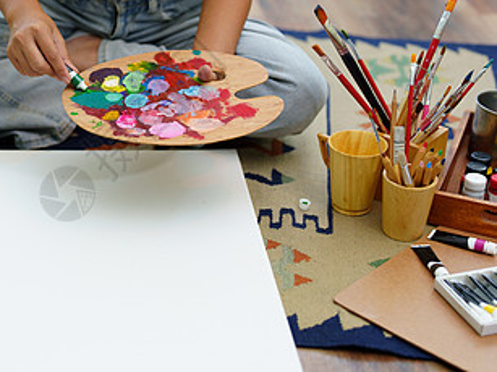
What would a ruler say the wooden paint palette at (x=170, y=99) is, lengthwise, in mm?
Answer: 303 millimeters.
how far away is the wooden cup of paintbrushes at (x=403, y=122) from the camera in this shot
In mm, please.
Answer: 1696 millimeters.
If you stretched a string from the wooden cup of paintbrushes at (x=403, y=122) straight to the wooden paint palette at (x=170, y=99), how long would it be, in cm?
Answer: They're about 32.2 centimeters apart.
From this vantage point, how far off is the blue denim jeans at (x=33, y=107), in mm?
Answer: The blue denim jeans at (x=33, y=107) sits about 1897 millimeters away.
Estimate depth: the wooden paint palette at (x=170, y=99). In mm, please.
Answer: Maybe 1720 millimeters.
